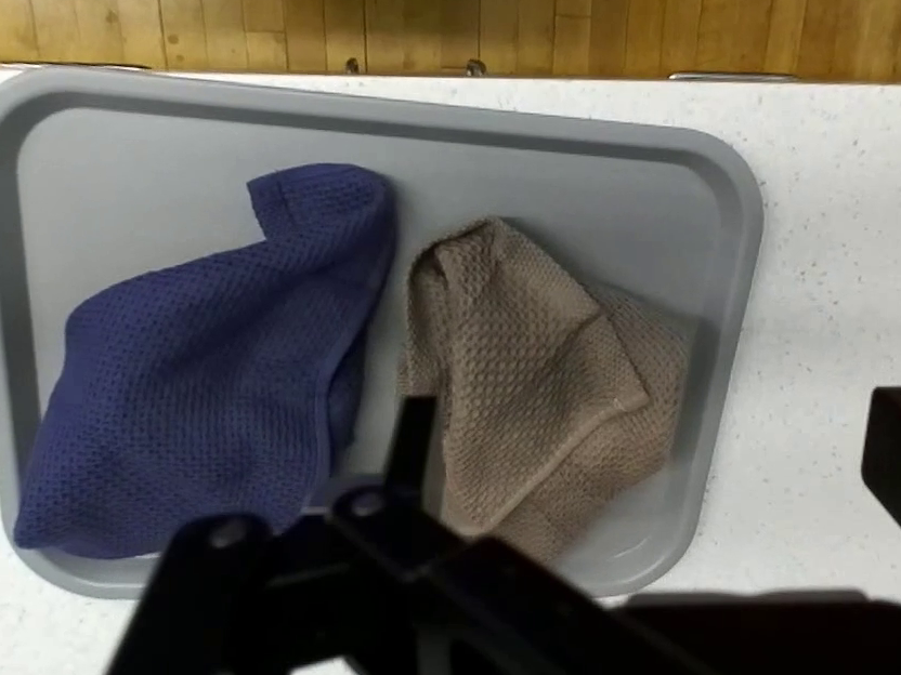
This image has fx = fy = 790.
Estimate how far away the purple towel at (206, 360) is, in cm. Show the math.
Real size ~ 15.1 cm
Opposite edges: (66, 327), (359, 396)
Apparent size = sqrt((359 - 66)**2 + (396 - 327)**2) = 301 px
Depth = focal length * real size / apparent size = 790 * 15.1 / 301 = 39.6 cm
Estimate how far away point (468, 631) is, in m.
0.09
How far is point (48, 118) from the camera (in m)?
0.39
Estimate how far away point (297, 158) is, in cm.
41.4
